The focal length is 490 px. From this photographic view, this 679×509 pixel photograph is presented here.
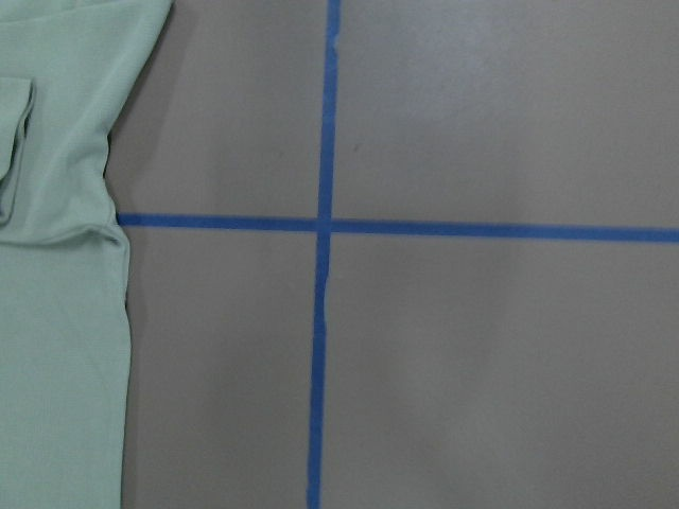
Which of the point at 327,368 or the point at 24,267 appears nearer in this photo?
the point at 327,368

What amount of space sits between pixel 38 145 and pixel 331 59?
231 mm

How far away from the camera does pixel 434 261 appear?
342 mm

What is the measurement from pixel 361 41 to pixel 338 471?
1.002ft

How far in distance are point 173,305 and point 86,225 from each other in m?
0.08

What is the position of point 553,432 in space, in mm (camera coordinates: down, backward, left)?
(120, -329, -143)

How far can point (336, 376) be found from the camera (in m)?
0.34

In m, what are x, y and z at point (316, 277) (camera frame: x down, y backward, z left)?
(0.017, -0.350, 0.017)

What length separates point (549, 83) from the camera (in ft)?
1.11

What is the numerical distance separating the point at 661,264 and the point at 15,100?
0.48 meters

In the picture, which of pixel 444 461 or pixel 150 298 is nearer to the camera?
pixel 444 461

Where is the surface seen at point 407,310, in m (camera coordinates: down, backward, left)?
(0.040, -0.342, -0.047)

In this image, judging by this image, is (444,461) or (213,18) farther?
(213,18)

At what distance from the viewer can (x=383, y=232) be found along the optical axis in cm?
34.7

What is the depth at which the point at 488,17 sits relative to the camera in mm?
346

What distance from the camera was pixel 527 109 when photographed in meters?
0.34

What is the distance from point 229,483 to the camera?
349 millimetres

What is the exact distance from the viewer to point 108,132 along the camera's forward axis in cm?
36.5

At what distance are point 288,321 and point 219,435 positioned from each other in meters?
0.10

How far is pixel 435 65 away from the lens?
348 mm

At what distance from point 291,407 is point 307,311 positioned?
69 mm
